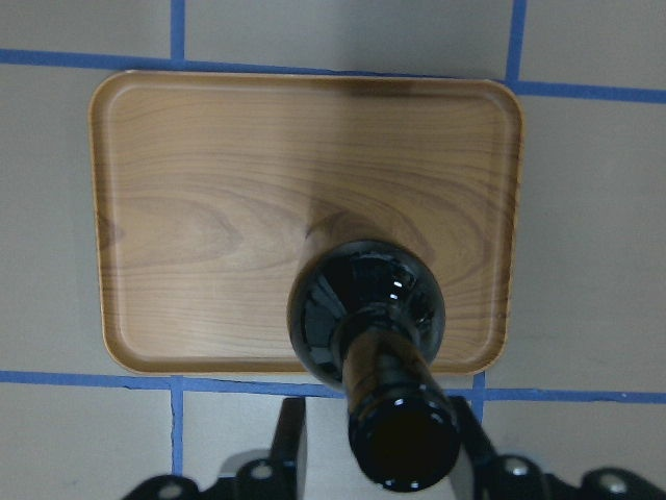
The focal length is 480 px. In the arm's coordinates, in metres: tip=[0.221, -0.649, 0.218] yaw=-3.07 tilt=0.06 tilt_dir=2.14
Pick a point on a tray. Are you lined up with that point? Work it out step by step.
Tray: at (209, 208)
Going straight down, the gripper lands at: (343, 281)
Offset right in the image: about -0.099 m
Offset up in the image: about 0.058 m
Image right, in the arm's axes = (cos(yaw), sin(yaw)) = (cos(-3.07), sin(-3.07)) = (-0.997, -0.072)
Image up, in the arm's axes = (-sin(yaw), cos(yaw)) = (0.072, -0.997)
Move = offset right * image right + offset up * image up = -0.099 * (-0.997, -0.072) + 0.058 * (0.072, -0.997) = (0.103, -0.051) m
New position = tip + move = (0.221, -0.649) + (0.103, -0.051) = (0.324, -0.700) m
Length of the move = sqrt(0.103^2 + (-0.051)^2) = 0.115 m
Lined up (within 0.02 m)? 0.115 >= 0.02, so no
